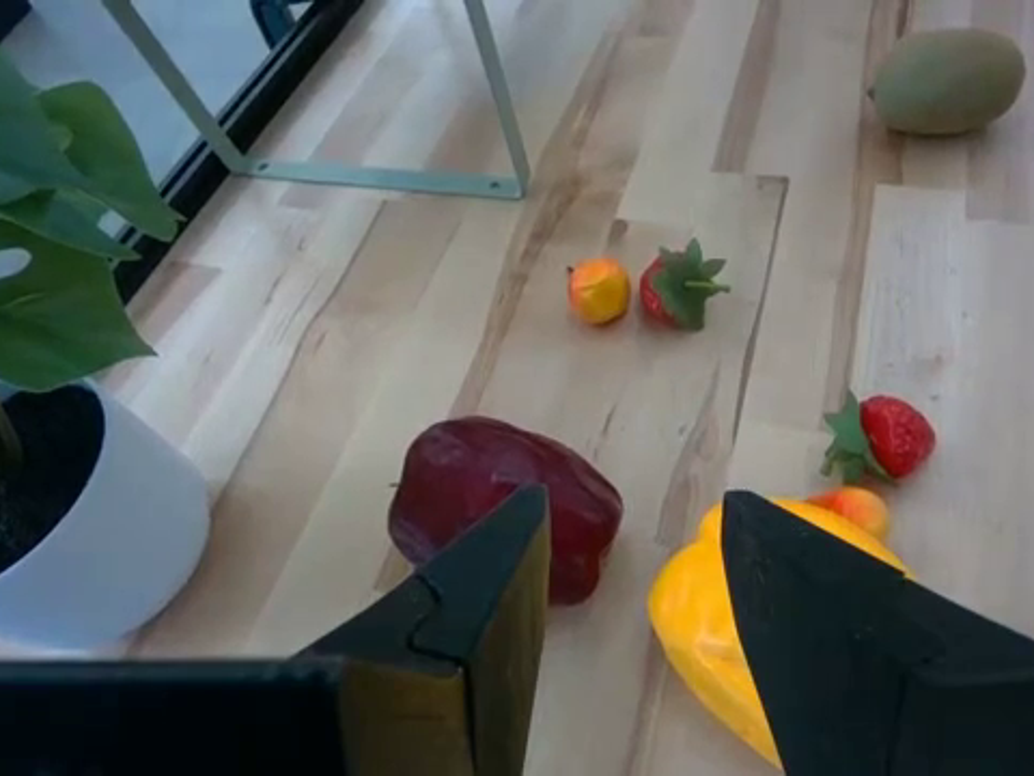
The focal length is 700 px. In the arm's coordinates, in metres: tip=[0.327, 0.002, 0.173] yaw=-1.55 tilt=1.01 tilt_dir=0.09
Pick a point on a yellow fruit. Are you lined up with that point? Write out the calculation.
Yellow fruit: at (699, 611)
Where the gripper would land, going straight down: (659, 740)
Error right in the picture: about 0.014 m
Error up in the picture: about 0.023 m
Picture right, in the arm's axes = (cos(yaw), sin(yaw)) = (cos(-1.55), sin(-1.55)) = (0.021, -1.000)
Picture up, in the arm's axes = (-sin(yaw), cos(yaw)) = (1.000, 0.021)
Move = error right * picture right + error up * picture up = 0.014 * (0.021, -1.000) + 0.023 * (1.000, 0.021) = (0.023, -0.014) m
Goal = tip + move = (0.327, 0.002) + (0.023, -0.014) = (0.350, -0.012) m
Length of the move = sqrt(0.023^2 + (-0.014)^2) = 0.027 m
Lined up (within 0.02 m)? 0.027 >= 0.02, so no
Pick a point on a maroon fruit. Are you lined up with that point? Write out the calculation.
Maroon fruit: at (470, 477)
Where the gripper would land, going straight down: (659, 740)
Error right in the picture: about -0.059 m
Error up in the picture: about 0.071 m
Picture right, in the arm's axes = (cos(yaw), sin(yaw)) = (cos(-1.55), sin(-1.55)) = (0.021, -1.000)
Picture up, in the arm's axes = (-sin(yaw), cos(yaw)) = (1.000, 0.021)
Move = error right * picture right + error up * picture up = -0.059 * (0.021, -1.000) + 0.071 * (1.000, 0.021) = (0.070, 0.060) m
Goal = tip + move = (0.327, 0.002) + (0.070, 0.060) = (0.397, 0.062) m
Length of the move = sqrt(0.070^2 + 0.060^2) = 0.092 m
Lined up (within 0.02 m)? 0.092 >= 0.02, so no
